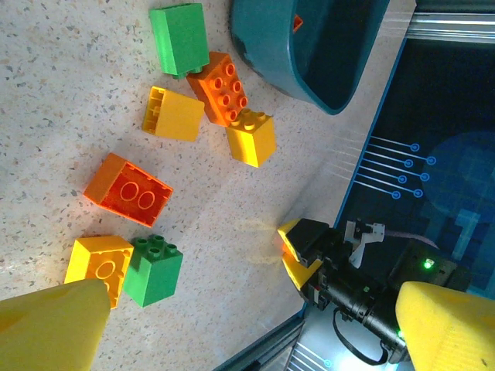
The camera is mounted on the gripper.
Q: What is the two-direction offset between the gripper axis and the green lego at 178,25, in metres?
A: Left 0.047 m, up 0.077 m
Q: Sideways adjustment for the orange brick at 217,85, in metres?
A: Left 0.026 m
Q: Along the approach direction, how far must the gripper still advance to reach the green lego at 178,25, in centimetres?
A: About 14.3 cm
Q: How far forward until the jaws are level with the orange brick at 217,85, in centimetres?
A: About 16.5 cm
